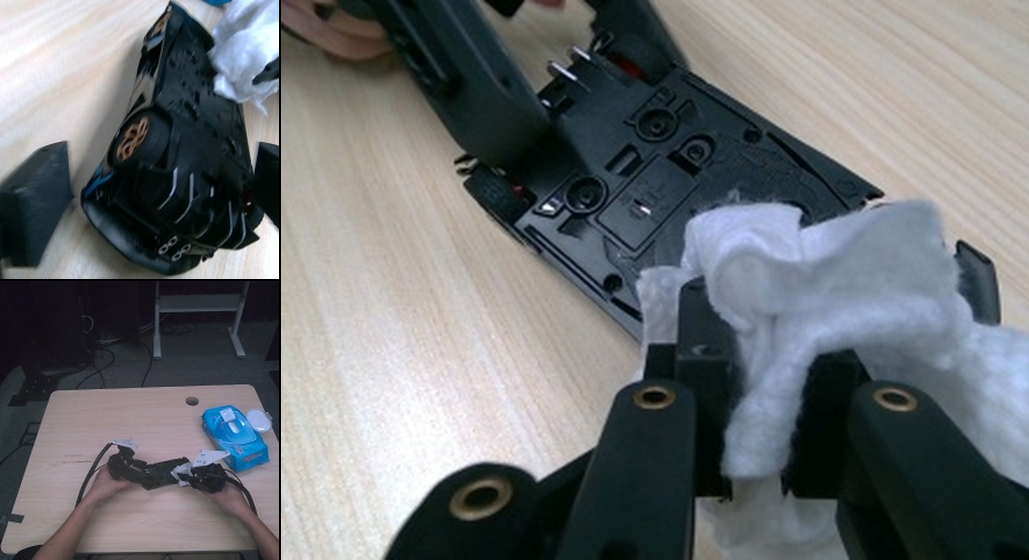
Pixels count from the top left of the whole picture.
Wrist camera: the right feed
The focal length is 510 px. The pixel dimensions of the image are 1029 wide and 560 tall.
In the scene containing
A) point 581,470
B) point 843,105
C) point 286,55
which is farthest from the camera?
point 286,55

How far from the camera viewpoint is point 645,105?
14.6 cm

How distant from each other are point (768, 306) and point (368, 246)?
0.139 m

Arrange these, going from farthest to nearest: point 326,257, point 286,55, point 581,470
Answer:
point 286,55
point 326,257
point 581,470

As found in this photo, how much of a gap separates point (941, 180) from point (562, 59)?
0.159 metres

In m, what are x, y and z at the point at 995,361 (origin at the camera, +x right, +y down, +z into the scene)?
(0.064, 0.015, 0.090)

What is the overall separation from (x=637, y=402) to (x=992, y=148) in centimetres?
18.2

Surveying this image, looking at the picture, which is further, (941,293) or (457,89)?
(457,89)

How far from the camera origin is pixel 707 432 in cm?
7.6

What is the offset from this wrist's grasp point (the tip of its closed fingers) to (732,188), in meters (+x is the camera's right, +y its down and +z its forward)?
(0.002, -0.029, 0.011)

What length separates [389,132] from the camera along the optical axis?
0.648 ft

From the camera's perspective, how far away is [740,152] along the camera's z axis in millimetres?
125

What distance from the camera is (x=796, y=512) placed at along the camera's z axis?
82mm

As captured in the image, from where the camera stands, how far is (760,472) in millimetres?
74

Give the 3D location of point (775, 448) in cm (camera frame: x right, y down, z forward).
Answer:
(1.8, 2.5, 7.4)

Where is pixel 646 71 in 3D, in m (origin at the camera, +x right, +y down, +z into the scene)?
(-0.002, -0.061, 0.148)

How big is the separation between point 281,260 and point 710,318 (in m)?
0.150

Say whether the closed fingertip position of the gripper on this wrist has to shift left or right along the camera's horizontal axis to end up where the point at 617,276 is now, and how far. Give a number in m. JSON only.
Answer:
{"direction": "left", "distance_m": 0.027}

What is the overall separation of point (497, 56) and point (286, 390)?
0.104m

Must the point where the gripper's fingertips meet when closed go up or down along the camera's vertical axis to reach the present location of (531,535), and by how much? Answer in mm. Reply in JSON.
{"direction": "down", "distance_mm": 21}

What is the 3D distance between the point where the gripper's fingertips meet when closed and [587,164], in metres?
0.064

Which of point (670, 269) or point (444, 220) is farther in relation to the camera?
point (444, 220)

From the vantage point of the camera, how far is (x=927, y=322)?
0.267ft

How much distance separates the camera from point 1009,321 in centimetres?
14.1

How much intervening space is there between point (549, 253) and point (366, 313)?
0.191ft

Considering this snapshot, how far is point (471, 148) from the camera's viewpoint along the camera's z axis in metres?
0.130

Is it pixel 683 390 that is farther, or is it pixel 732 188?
pixel 732 188
